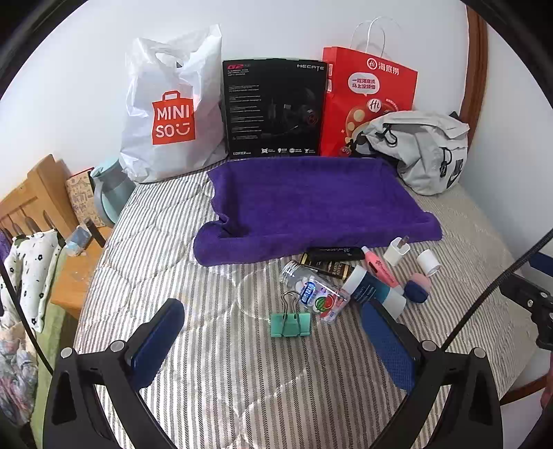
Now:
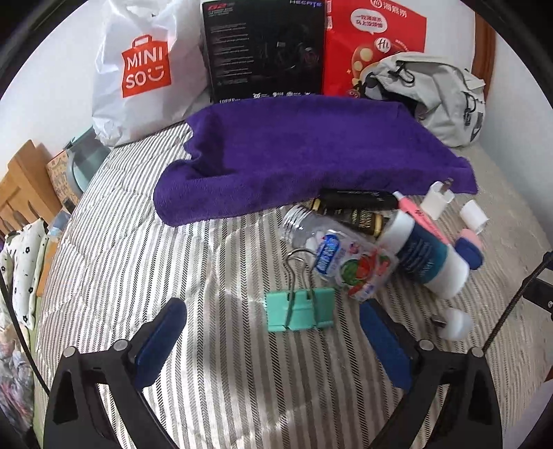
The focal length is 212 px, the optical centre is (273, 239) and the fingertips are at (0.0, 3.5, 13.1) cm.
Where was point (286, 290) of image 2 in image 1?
[282, 313]
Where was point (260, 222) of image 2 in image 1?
[267, 268]
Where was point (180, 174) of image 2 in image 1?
[213, 233]
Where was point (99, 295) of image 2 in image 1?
[147, 312]
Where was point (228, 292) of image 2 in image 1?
[246, 313]
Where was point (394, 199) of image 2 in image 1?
[361, 252]
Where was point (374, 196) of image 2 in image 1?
[345, 252]
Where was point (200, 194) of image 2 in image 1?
[228, 249]
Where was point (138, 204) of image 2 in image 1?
[173, 244]
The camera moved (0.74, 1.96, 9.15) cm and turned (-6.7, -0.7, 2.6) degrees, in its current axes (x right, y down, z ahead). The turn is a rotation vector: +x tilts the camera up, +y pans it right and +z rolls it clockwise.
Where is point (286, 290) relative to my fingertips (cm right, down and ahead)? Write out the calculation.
Match in image 1: (282, 313)
Lens distortion: small
Without the rotation = (282, 313) rotated by (6.7, 0.7, -2.6) degrees = (287, 286)
Parallax in y = 286 − 290 = -4 px, too small to triangulate
Estimated depth ≈ 14.0 cm
Right of the camera = (x − centre x) × depth / focal length = (286 − 273) × 14.0 / 212 = 0.9 cm
Down from the camera = (y − centre y) × depth / focal length = (290 − 239) × 14.0 / 212 = 3.4 cm
From the fingertips = (right, down, depth) − fingertips = (0.9, 3.4, 14.0) − (0.0, 3.5, 13.1) = (0.9, -0.1, 0.9) cm
Is that point where the fingertips would close? maybe
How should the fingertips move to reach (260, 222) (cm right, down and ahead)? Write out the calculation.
Match in image 1: (267, 268)
Lens distortion: small
Without the rotation = (267, 268) rotated by (6.7, 0.7, -2.6) degrees = (270, 243)
Parallax in y = 243 − 222 = 21 px
Pixels from centre = 243 − 239 = 4 px
Depth = (focal length × move down − pixels from centre × move ahead) / parallax = (212 × 1.96 − 4 × 9.15) / 21 = (415.52 − 36.6) / 21 = 378.92 / 21 = 18.0 cm
Right of the camera = (x − centre x) × depth / focal length = (260 − 273) × 18.0 / 212 = -1.1 cm
Down from the camera = (y − centre y) × depth / focal length = (222 − 239) × 18.0 / 212 = -1.4 cm
From the fingertips = (right, down, depth) − fingertips = (-1.1, -1.4, 18.0) − (0.0, 3.5, 13.1) = (-1.1, -4.9, 4.9) cm
Is that point where the fingertips would close? no
